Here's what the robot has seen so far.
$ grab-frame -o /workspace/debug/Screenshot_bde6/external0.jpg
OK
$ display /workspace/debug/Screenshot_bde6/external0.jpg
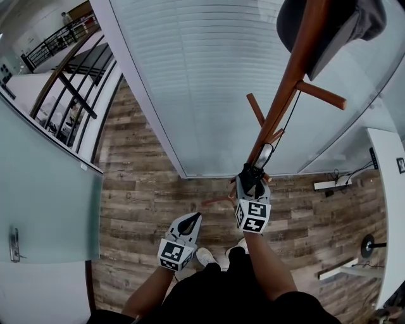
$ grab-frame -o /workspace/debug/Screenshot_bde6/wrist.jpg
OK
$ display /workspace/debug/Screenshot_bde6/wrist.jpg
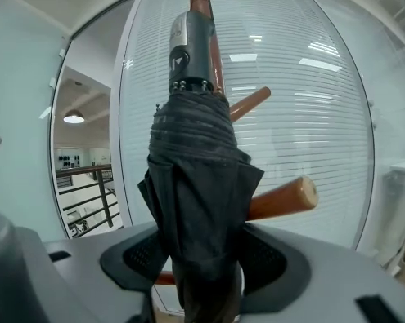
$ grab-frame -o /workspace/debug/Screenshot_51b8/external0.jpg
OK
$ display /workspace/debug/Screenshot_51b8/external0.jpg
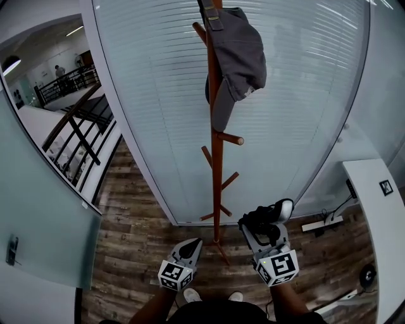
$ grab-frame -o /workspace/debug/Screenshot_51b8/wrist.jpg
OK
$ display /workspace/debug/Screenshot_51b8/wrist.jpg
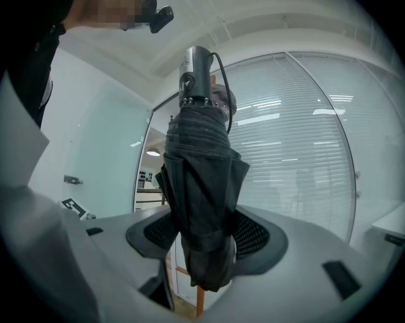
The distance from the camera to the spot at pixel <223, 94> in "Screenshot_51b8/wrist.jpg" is 28.6 centimeters.
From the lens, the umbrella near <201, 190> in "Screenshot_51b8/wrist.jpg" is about 7.2 centimeters away.
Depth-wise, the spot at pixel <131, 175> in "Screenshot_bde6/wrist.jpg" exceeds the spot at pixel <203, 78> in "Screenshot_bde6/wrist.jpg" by 34.2 centimeters.
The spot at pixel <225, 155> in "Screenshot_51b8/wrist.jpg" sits 7.5 centimeters from the camera.
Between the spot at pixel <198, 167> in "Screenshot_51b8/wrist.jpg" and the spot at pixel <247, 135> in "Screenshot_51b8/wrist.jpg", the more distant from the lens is the spot at pixel <247, 135> in "Screenshot_51b8/wrist.jpg".
